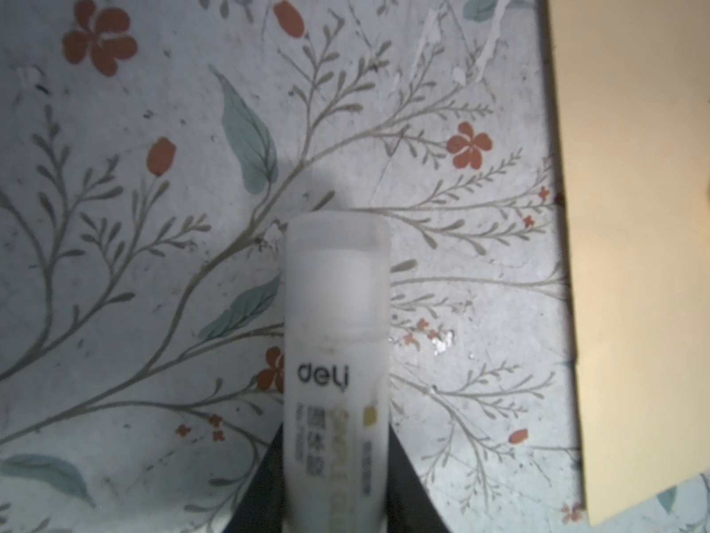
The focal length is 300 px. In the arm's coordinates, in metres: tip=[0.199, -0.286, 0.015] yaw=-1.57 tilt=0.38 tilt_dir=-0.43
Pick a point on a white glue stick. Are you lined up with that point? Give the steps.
White glue stick: pixel (343, 450)
Where the gripper would land: (330, 439)
Offset right in the image ≈ -0.002 m
Offset up in the image ≈ 0.018 m (as if seen from straight overhead; perspective puts the point's pixel below the landing spot)
Image right, in the arm's axes = (cos(yaw), sin(yaw)) = (cos(-1.57), sin(-1.57)) = (0.001, -1.000)
Image up, in the arm's axes = (-sin(yaw), cos(yaw)) = (1.000, 0.001)
Move = offset right · image right + offset up · image up = -0.002 · (0.001, -1.000) + 0.018 · (1.000, 0.001) = (0.018, 0.002) m
Goal = tip + move = (0.199, -0.286) + (0.018, 0.002) = (0.217, -0.284) m
Distance to move = √(0.018² + 0.002²) = 0.018 m
Lined up (within 0.02 m)? 0.018 < 0.02, so yes
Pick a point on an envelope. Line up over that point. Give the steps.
Envelope: pixel (645, 58)
Where the gripper would land: (330, 439)
Offset right in the image ≈ 0.107 m
Offset up in the image ≈ 0.115 m
Image right, in the arm's axes = (cos(yaw), sin(yaw)) = (cos(-1.57), sin(-1.57)) = (0.001, -1.000)
Image up, in the arm's axes = (-sin(yaw), cos(yaw)) = (1.000, 0.001)
Move = offset right · image right + offset up · image up = 0.107 · (0.001, -1.000) + 0.115 · (1.000, 0.001) = (0.115, -0.107) m
Goal = tip + move = (0.199, -0.286) + (0.115, -0.107) = (0.314, -0.393) m
Distance to move = √(0.115² + (-0.107)²) = 0.157 m
Lined up to begin with (within 0.02 m)? 0.157 ≥ 0.02, so no
